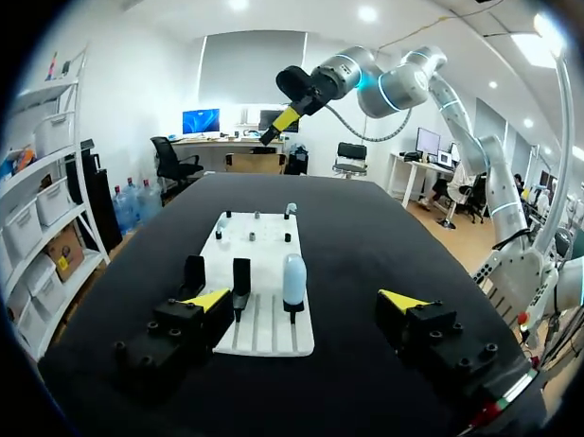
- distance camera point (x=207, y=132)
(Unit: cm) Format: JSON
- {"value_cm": 254}
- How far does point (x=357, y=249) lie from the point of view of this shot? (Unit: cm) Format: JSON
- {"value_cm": 34}
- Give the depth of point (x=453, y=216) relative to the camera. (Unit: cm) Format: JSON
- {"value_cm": 247}
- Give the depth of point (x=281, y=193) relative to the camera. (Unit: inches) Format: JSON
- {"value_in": 22}
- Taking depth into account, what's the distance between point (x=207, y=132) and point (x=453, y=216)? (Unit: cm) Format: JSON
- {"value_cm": 406}
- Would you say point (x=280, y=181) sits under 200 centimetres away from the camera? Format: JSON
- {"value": true}
